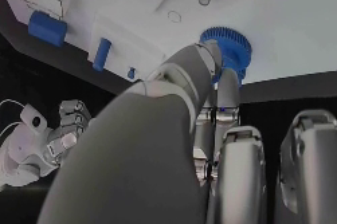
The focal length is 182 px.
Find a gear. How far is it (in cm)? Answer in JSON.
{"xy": [226, 53], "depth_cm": 16.6}
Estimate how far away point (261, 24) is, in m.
0.14
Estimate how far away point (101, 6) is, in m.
0.18
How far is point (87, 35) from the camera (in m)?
0.26
